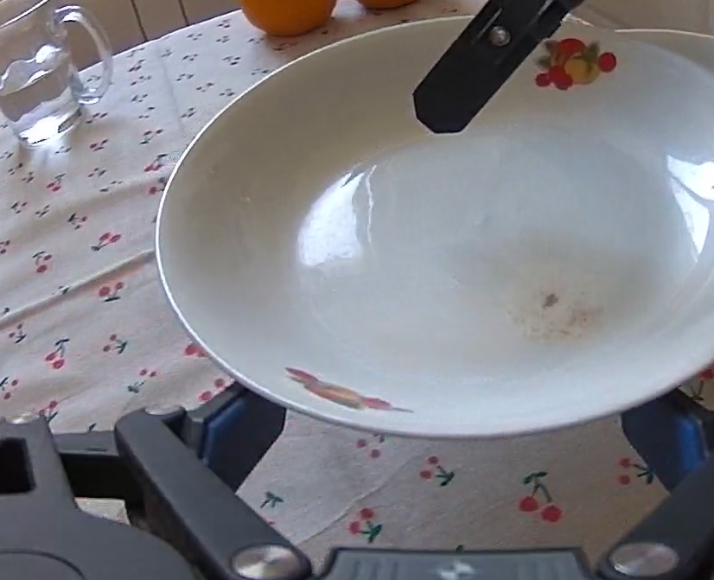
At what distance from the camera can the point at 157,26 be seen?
1.11 metres

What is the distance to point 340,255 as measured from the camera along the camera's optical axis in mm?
188

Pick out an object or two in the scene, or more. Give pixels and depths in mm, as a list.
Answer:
- plate (480,237): 186 mm

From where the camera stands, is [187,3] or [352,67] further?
[187,3]

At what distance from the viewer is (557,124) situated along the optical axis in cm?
20.9

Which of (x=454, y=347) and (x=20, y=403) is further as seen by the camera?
(x=20, y=403)

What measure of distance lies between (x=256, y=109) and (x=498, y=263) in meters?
0.10

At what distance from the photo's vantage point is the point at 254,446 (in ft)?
0.42

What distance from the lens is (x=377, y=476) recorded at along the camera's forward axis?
8.20 inches

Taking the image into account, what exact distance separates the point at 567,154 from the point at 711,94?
52 millimetres

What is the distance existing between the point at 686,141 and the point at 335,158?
11.6 centimetres

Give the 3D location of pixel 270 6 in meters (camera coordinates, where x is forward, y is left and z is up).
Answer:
(0.436, 0.068, 0.203)

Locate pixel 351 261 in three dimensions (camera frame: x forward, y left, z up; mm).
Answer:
(185, 2, 8)

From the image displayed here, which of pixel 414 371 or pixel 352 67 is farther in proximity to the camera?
pixel 352 67

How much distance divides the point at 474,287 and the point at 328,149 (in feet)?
0.25

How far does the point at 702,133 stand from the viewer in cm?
17.0

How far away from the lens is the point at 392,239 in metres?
0.19

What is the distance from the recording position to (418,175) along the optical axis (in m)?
0.21
